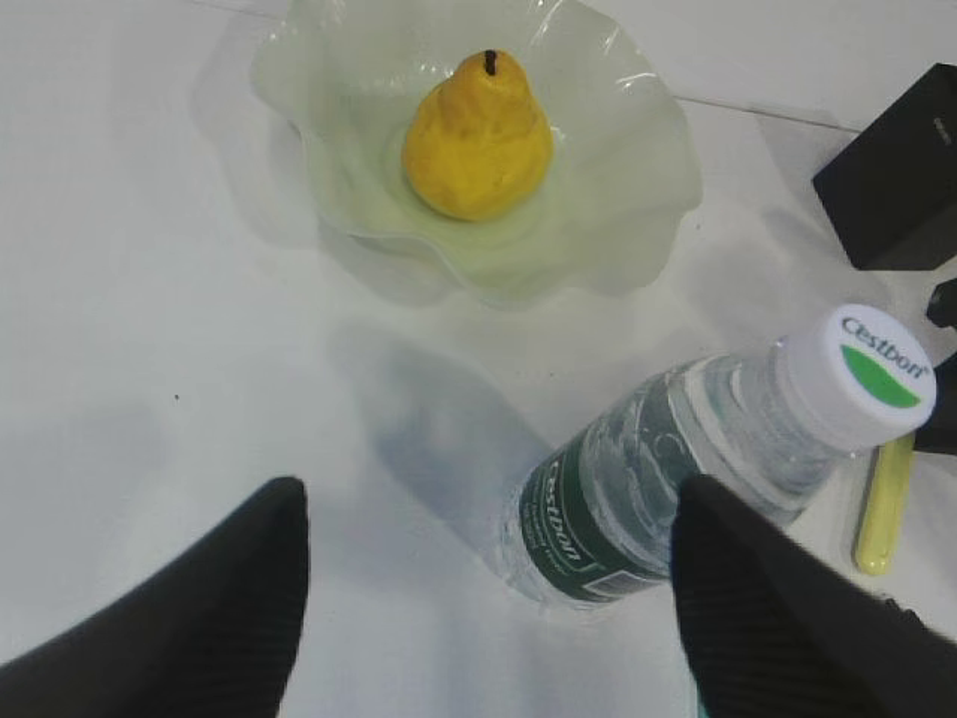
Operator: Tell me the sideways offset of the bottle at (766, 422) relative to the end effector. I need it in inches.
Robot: 2.7 in right
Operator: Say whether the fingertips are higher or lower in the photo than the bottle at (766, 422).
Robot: lower
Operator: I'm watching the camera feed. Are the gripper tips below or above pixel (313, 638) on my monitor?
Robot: above
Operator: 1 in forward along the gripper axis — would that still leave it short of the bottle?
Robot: yes
